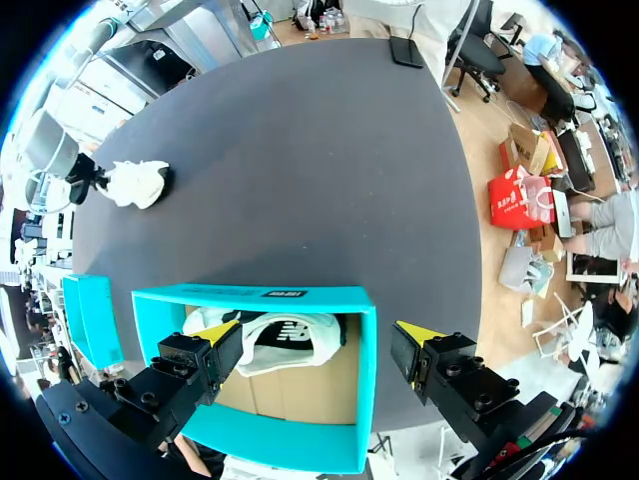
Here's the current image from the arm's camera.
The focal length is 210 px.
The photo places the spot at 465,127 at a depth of 102.4 centimeters.
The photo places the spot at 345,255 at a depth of 34.0 centimeters.
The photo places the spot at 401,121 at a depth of 34.1 centimeters.
